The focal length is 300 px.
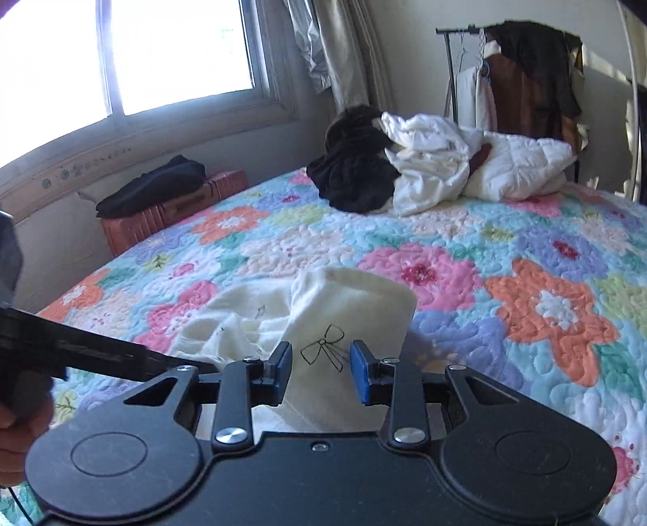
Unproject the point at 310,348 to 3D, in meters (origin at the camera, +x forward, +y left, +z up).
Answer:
(0.149, 0.004, -0.034)

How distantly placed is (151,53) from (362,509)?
131.7 cm

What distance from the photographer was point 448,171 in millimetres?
545

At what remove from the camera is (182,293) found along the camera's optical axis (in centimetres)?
38.9

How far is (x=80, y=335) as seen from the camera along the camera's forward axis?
0.10 metres

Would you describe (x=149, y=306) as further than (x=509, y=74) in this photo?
No

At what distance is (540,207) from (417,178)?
25.8 cm

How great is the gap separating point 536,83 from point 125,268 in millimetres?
1331

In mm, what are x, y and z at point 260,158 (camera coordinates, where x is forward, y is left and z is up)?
(1204, 253, 528)

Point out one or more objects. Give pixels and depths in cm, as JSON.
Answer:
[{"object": "black garment", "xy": [352, 170], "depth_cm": 59.8}]

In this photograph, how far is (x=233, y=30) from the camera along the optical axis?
987 millimetres

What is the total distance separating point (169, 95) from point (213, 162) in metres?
0.34

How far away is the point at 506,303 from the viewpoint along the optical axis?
10.76 inches

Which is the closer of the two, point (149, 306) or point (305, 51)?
point (149, 306)

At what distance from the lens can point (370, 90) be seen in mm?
1197

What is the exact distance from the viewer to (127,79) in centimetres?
72.4

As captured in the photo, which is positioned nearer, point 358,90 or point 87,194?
point 87,194

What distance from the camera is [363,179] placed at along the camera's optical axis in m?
0.59
